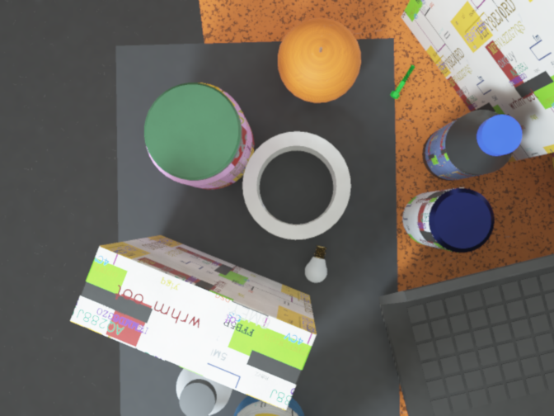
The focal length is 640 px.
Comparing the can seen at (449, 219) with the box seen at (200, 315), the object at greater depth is the can.
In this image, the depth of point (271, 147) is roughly 61.3cm.
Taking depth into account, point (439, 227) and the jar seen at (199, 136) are 21.1cm apart.
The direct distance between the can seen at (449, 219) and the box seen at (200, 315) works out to 21.7cm.
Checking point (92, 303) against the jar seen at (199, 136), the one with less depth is point (92, 303).
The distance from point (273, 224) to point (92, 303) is 21.0cm.
